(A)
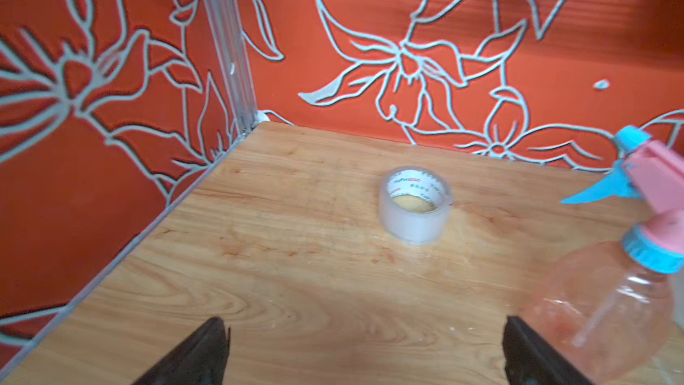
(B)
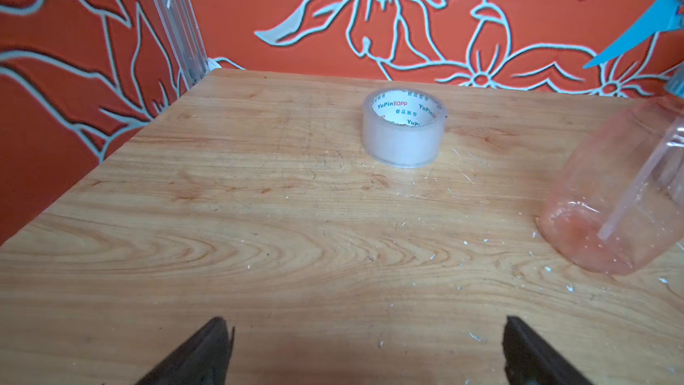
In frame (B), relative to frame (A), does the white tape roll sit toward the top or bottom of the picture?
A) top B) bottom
A)
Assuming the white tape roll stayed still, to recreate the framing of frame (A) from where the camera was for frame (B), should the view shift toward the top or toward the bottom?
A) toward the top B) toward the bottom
A)
